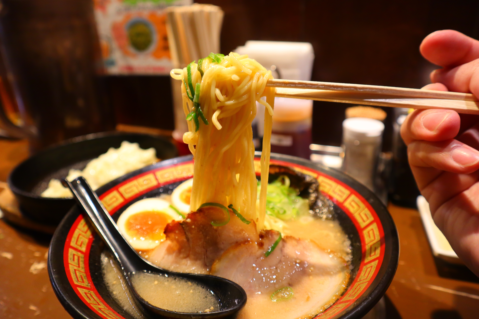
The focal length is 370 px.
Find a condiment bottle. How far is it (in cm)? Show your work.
Location: (361, 149)
Edges: (361, 118), (361, 183)
Span in the image = 183 − 118 = 65 px
True span ≈ 6.8 cm
Distance from the camera = focal length × true span / span in the image = 370 × 6.8 / 65 = 38.7 cm
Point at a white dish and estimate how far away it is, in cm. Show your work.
Location: (436, 234)
Edges: (417, 196), (453, 263)
Span in the image = √((453 − 417)² + (263 − 196)²) = 76 px
True span ≈ 6.4 cm
Distance from the camera = focal length × true span / span in the image = 370 × 6.4 / 76 = 31.2 cm
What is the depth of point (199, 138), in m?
0.25
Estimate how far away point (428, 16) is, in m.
0.40
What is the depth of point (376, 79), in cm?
44.1
